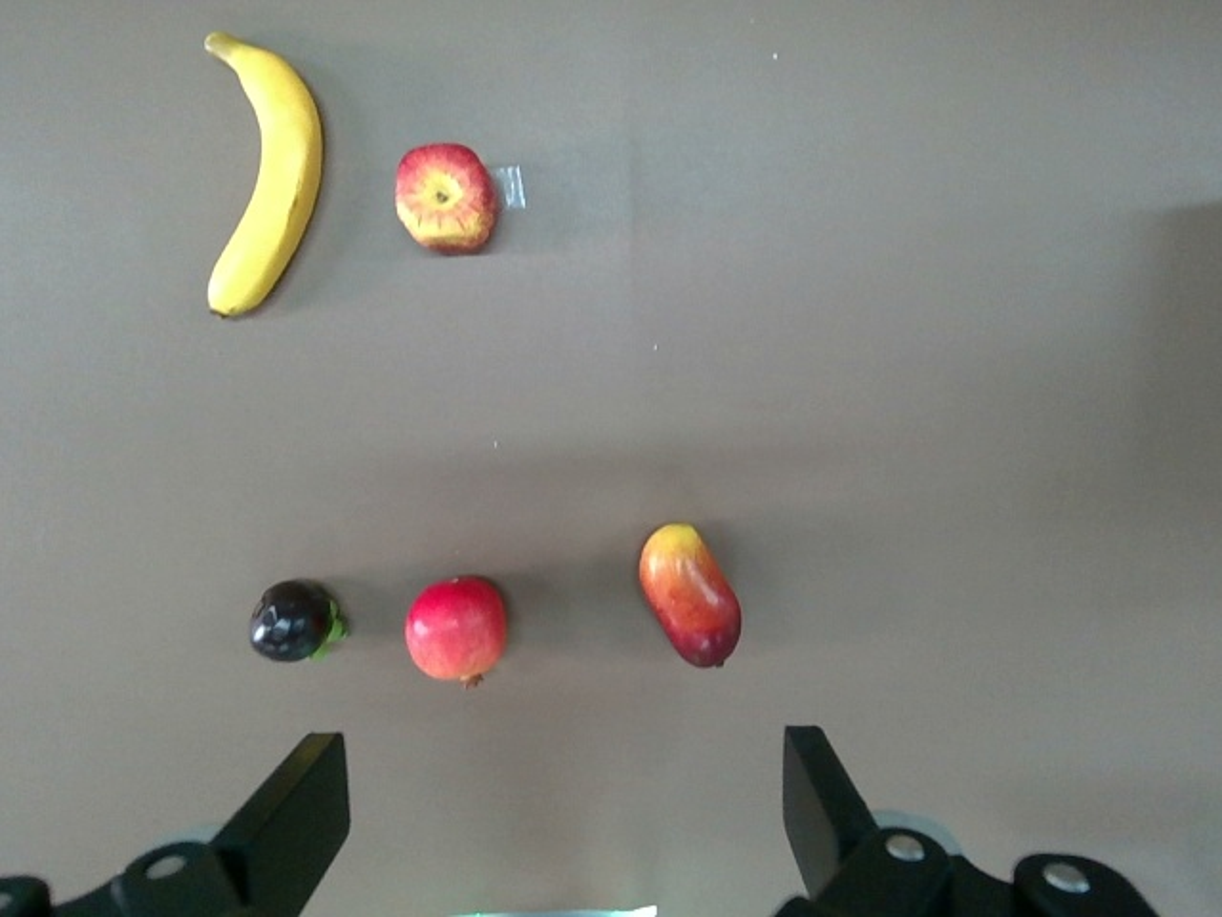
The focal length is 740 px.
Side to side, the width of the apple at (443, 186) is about 2.6 inches.
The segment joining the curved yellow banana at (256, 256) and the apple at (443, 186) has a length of 5.8 inches.
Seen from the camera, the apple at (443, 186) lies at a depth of 19.1 inches.
